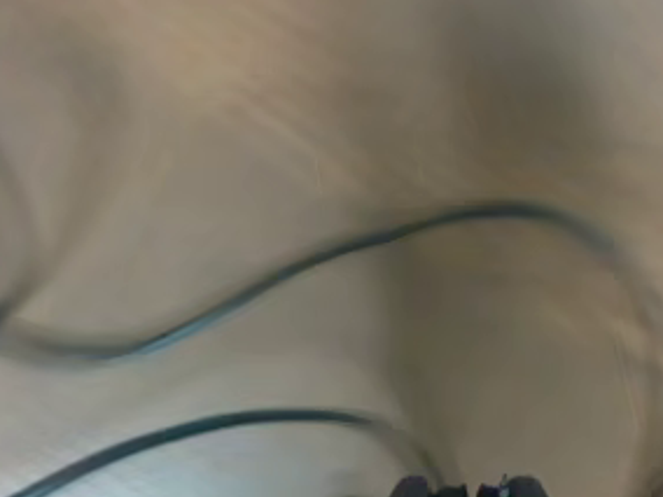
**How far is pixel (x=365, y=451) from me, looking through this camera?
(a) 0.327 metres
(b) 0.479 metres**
(a)

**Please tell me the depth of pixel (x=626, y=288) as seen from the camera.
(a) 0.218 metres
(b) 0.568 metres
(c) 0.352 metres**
(c)

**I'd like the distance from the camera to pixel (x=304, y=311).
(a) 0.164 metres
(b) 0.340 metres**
(b)

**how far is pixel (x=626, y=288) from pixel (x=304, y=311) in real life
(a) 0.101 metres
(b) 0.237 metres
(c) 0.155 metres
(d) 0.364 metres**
(c)

